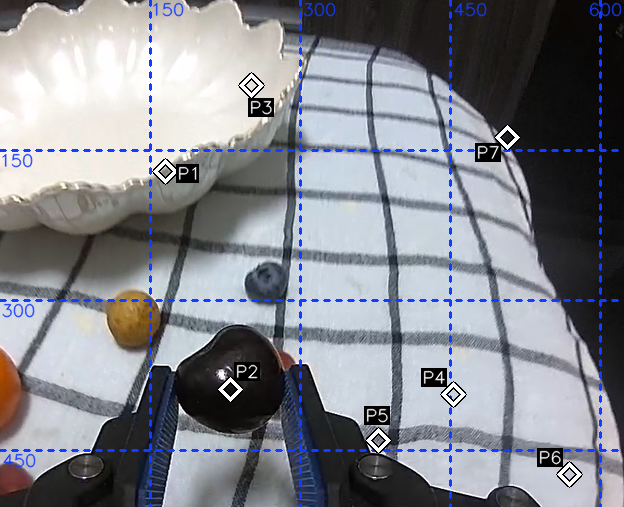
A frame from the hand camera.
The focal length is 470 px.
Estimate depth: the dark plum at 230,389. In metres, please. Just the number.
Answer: 0.110
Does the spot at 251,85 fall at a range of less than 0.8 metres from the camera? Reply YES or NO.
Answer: YES.
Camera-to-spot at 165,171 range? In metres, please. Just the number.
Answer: 0.202
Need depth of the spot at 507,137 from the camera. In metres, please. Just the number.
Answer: 0.798
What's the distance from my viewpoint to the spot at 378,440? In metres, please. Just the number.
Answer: 0.196
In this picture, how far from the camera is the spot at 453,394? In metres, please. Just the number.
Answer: 0.215
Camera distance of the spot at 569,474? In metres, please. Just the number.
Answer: 0.188
